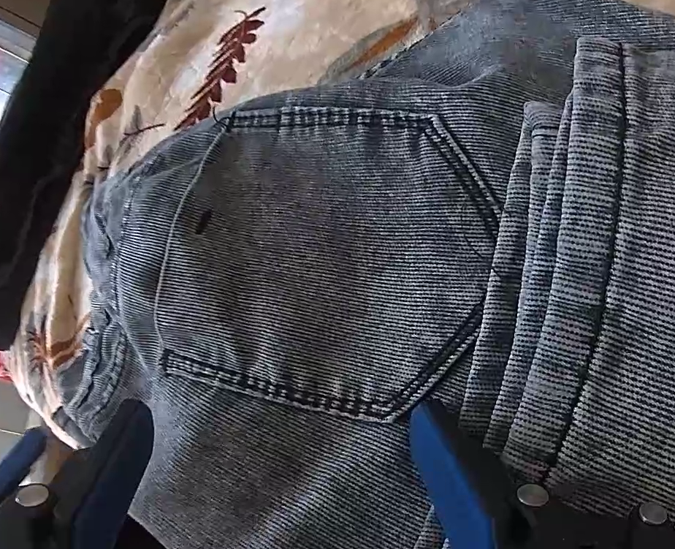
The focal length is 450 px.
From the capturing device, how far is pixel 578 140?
0.097 metres

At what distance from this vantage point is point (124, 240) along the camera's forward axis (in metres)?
0.196

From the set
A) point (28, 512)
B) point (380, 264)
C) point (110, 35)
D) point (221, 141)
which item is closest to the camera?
point (28, 512)

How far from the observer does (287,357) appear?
14.5 centimetres

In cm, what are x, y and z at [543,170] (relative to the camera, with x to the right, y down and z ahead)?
(5.5, -2.7, 10.8)

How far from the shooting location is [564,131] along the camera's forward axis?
0.338ft

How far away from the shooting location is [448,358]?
0.399 ft

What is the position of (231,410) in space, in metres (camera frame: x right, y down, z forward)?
(-0.036, 0.048, 0.149)

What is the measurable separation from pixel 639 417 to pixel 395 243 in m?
0.088

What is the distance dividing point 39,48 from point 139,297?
0.528 metres

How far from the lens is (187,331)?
16.5cm

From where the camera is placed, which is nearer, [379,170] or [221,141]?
[379,170]

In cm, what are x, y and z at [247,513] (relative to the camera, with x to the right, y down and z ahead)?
(-2.8, 7.9, 13.2)

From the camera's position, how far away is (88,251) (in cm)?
24.9

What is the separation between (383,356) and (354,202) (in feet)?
0.171

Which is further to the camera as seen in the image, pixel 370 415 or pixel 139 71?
pixel 139 71

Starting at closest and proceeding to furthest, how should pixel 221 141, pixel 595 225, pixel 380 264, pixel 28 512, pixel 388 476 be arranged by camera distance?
1. pixel 28 512
2. pixel 595 225
3. pixel 388 476
4. pixel 380 264
5. pixel 221 141

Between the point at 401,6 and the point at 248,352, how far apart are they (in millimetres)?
198

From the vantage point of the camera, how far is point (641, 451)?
0.254 feet

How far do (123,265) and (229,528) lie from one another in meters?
0.126

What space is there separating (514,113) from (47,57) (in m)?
0.610

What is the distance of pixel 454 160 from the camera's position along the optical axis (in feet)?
0.444

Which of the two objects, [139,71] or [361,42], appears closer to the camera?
[361,42]
